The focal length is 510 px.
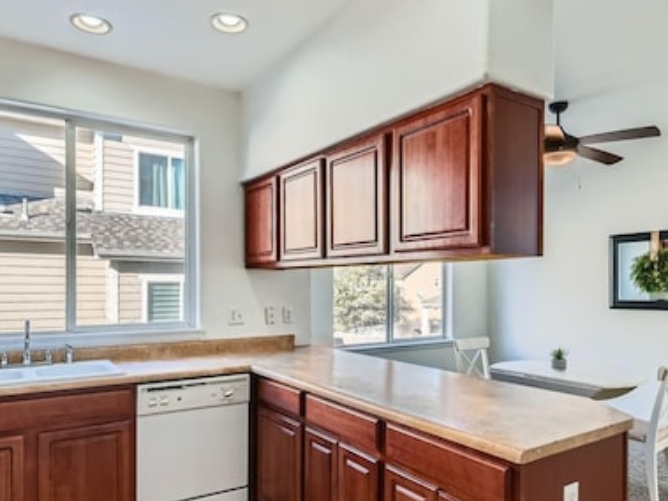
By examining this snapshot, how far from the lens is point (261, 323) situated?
3.55 m

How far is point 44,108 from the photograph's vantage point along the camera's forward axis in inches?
117

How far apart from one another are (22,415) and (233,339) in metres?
1.38

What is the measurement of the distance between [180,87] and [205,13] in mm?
886

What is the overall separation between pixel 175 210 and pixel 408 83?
189 centimetres

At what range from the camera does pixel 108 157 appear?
10.6 feet

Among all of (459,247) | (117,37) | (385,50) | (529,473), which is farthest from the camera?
(117,37)

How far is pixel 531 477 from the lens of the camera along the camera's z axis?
141 cm

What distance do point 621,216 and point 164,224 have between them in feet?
12.8

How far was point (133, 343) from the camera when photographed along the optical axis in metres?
3.08

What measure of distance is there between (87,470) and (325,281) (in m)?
1.98

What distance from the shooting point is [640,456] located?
3.74m

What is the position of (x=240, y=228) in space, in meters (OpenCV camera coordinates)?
(-0.65, -0.14, 3.56)

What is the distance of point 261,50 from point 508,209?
178 centimetres

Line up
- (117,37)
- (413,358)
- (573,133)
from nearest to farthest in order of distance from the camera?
(117,37) < (573,133) < (413,358)

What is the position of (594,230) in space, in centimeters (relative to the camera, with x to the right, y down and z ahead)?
(245, -18, 484)

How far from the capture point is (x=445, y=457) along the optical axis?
162 centimetres

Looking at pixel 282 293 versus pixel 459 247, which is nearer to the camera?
pixel 459 247

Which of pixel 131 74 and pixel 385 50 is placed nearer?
pixel 385 50

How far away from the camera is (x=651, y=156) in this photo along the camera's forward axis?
4.43 m

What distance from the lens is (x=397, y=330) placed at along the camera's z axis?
548 cm

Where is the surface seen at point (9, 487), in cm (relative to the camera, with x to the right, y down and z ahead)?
(-144, 105, 219)

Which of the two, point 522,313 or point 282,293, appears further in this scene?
point 522,313
